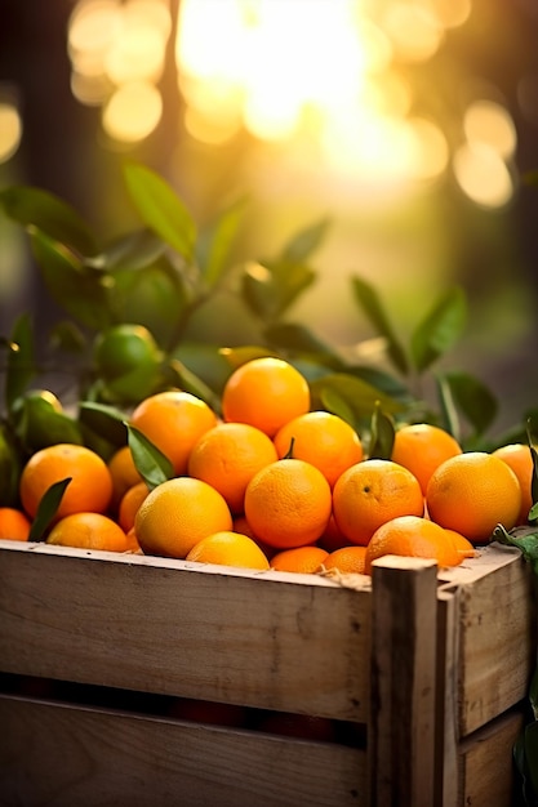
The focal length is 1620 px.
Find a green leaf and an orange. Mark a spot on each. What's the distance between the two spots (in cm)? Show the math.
Green leaf: pixel (161, 209), depth ~ 151.8 cm
Orange: pixel (412, 542), depth ~ 116.1 cm
Difference across the image ~ 34.6 cm
Depth difference = 151.8 - 116.1 = 35.7 cm
Distance = sqrt(difference across the image**2 + depth difference**2) = sqrt(34.6**2 + 35.7**2) = 49.7 cm
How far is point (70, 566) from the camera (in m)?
1.225
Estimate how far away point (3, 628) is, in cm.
125.4
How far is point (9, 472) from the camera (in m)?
1.390
